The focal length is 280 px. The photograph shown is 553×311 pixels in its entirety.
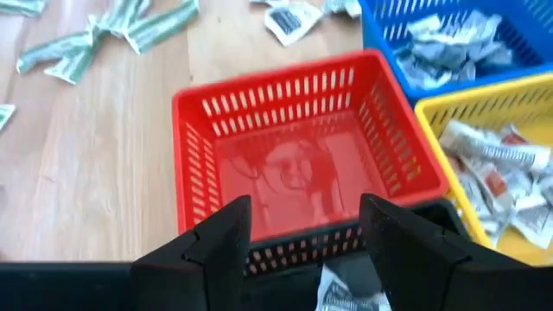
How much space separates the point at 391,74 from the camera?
0.188 metres

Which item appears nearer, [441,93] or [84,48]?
[441,93]

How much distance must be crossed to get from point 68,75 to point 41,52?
53 mm

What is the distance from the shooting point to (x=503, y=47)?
20.8 centimetres

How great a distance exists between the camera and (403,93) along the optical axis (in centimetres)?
18.1

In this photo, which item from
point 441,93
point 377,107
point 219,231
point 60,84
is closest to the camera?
point 219,231

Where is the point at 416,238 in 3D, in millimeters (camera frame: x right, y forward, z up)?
(35, 69, -20)

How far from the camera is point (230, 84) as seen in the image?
19.6 centimetres

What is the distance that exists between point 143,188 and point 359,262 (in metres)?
0.176

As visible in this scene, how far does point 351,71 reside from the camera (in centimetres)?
20.8

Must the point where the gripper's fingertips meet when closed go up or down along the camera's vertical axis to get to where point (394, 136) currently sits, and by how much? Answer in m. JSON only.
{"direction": "up", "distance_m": 0.033}

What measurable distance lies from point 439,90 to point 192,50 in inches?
9.28

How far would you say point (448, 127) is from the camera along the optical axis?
0.642ft

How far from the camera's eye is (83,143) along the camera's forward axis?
253 millimetres

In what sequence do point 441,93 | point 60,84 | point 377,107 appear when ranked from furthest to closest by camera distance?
point 60,84 > point 377,107 > point 441,93

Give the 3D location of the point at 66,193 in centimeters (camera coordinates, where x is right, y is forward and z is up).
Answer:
(-17.7, 23.3, -3.0)

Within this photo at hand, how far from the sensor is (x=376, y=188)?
21.1 cm

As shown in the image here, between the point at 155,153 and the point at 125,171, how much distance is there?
29 millimetres

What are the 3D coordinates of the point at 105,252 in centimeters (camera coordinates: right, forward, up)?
(-12.9, 20.8, -7.1)

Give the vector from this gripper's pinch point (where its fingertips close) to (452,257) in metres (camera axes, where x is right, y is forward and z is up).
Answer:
(0.027, -0.050, -0.003)

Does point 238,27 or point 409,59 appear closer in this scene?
point 409,59

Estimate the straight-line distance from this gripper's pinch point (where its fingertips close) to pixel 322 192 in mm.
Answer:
108

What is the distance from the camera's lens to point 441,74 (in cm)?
21.8

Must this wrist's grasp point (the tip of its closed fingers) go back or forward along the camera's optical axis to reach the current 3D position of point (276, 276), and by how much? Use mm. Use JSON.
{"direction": "forward", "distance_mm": 81}

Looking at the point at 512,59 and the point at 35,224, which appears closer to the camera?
the point at 35,224

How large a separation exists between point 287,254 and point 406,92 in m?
0.129

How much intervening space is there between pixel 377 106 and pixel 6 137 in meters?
0.335
